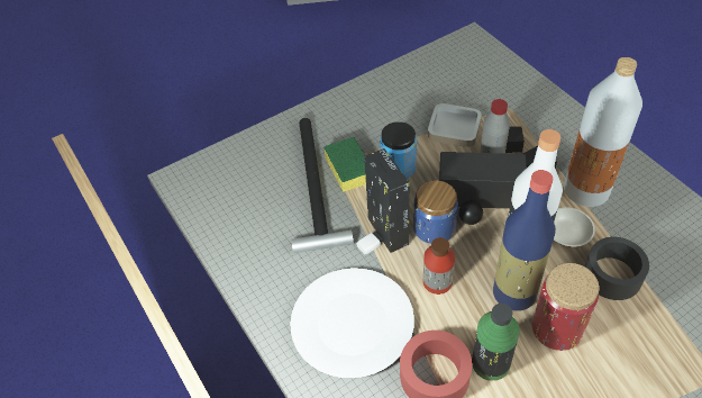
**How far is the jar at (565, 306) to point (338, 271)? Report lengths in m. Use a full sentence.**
The actual distance between the jar at (565, 306) and point (338, 271) is close to 0.40 m.

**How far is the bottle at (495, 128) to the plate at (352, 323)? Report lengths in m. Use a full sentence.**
The actual distance between the bottle at (495, 128) and the plate at (352, 323) is close to 0.45 m.

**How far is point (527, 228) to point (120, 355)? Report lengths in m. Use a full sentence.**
The actual distance between point (527, 228) and point (120, 355) is close to 1.40 m.

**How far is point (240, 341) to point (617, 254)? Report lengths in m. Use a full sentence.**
The actual distance between point (240, 341) and point (617, 254) is close to 1.15 m.

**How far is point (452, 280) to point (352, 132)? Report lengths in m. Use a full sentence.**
The actual distance between point (452, 280) and point (352, 132) is close to 0.43 m.

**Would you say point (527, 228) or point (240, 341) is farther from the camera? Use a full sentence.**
Checking point (527, 228) against point (240, 341), the farther from the camera turns out to be point (240, 341).

